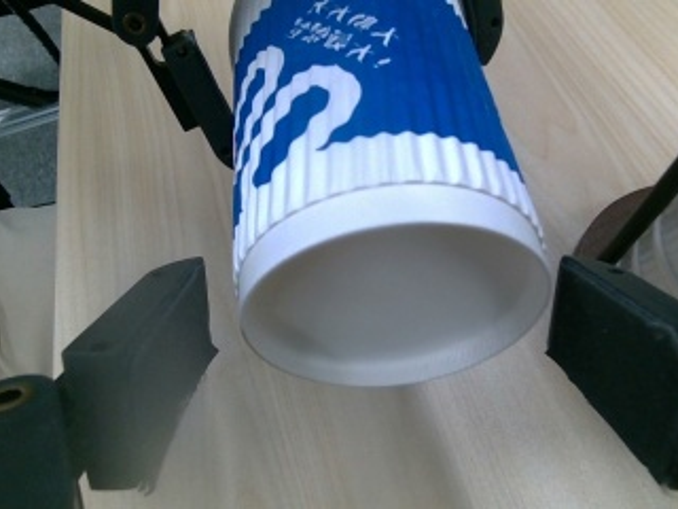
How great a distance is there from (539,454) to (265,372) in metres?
0.104

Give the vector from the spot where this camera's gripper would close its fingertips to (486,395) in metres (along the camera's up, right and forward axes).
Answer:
(-0.046, 0.046, 0.058)

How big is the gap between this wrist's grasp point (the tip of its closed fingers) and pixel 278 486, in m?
0.096

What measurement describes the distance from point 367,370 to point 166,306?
1.64 inches

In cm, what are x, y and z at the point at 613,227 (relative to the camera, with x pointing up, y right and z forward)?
(1.1, 11.1, 18.5)

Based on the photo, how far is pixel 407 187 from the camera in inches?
2.21

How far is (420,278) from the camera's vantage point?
7.1 cm

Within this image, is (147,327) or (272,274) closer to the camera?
(272,274)

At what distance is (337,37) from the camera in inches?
2.84

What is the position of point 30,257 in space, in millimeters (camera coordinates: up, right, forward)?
(-2, -205, 304)

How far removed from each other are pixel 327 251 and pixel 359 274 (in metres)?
0.012

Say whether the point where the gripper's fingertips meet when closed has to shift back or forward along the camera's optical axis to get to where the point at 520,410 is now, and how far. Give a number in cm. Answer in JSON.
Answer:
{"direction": "forward", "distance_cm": 5.4}

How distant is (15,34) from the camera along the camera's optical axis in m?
1.447

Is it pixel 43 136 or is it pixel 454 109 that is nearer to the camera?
pixel 454 109

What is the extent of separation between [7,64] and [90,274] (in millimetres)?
1587

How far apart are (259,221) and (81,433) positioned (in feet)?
0.165

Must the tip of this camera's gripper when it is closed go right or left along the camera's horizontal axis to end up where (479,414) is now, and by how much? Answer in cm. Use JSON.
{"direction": "right", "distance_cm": 4.3}

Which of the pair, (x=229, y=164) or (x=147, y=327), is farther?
(x=229, y=164)

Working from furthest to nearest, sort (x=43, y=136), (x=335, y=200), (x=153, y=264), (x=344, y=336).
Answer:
(x=43, y=136), (x=153, y=264), (x=344, y=336), (x=335, y=200)

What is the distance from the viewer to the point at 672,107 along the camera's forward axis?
0.225 meters

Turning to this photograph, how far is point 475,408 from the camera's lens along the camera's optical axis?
169 mm

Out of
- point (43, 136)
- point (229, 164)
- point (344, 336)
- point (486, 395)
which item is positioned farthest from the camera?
point (43, 136)

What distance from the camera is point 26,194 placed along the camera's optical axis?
44.92 inches

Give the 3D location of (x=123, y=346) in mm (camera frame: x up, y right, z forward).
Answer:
(-15, -36, 77)

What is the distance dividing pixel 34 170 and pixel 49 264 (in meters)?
1.073

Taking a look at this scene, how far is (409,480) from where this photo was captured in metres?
0.160

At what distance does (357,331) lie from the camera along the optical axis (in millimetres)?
81
